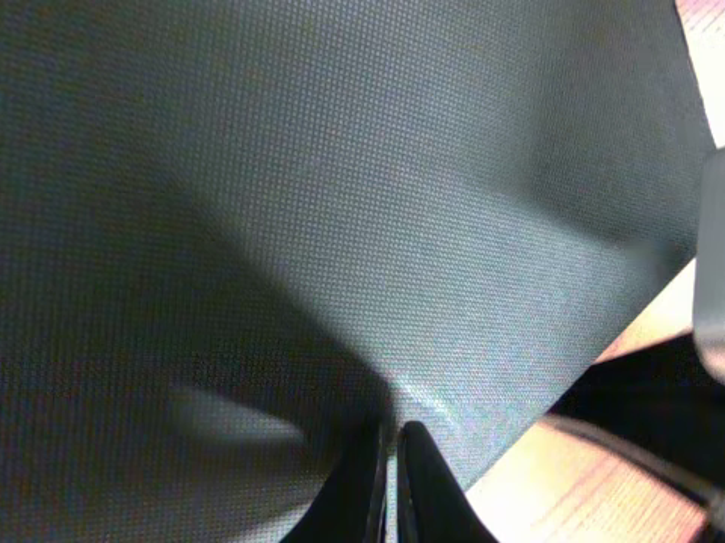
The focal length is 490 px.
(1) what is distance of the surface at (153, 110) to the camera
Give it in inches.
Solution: 2.8
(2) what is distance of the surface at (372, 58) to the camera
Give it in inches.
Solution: 3.2
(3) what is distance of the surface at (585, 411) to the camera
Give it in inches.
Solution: 5.2
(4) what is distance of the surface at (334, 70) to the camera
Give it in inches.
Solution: 3.2
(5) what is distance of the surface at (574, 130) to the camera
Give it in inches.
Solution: 4.0
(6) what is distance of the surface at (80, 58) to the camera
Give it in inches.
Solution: 2.6
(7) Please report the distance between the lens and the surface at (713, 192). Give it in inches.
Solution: 2.8
